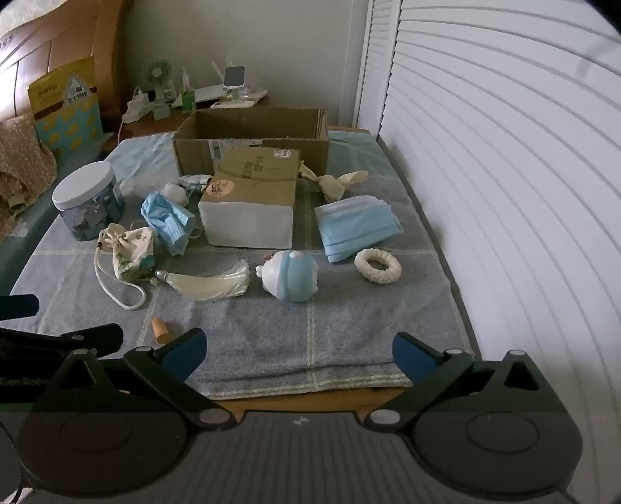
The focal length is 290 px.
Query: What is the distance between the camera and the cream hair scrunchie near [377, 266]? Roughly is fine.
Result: 29 cm
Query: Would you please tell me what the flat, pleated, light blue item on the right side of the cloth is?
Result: It is a disposable face mask.
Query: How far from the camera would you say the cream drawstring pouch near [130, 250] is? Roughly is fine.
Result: 27 cm
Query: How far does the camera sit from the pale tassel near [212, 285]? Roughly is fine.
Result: 26 cm
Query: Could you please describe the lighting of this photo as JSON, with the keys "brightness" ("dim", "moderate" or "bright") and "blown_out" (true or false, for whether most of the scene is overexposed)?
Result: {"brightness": "moderate", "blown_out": false}
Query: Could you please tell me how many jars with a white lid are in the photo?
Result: There is one jar with a white lid.
